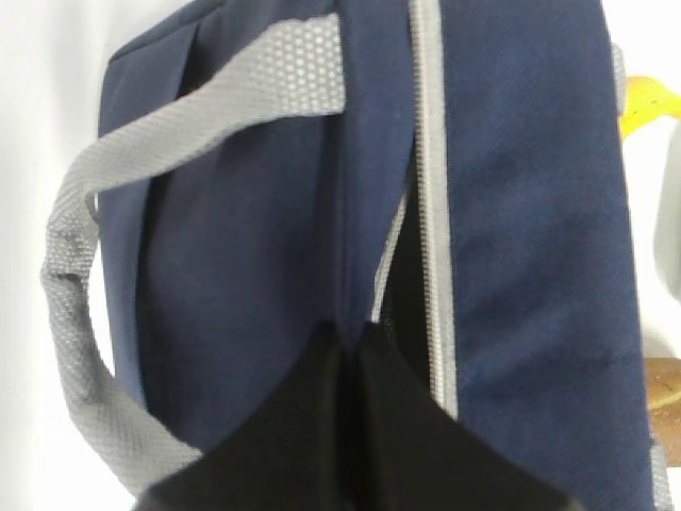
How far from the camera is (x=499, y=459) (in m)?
0.07

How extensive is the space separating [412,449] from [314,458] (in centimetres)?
1.3

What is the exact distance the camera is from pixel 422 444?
0.07 m

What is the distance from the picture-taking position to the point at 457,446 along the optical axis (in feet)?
0.23

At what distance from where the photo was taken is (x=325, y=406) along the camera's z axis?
0.08 meters

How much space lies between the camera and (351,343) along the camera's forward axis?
10.7cm

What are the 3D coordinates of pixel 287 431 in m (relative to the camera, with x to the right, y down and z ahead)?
(-0.007, 0.027, 0.073)

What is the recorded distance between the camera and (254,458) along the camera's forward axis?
0.216 ft

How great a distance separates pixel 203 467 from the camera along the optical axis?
63 millimetres

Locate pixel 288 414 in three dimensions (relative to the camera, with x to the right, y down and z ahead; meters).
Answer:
(-0.008, 0.026, 0.078)

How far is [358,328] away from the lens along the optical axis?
10.9 cm

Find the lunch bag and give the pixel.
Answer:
(267,267)
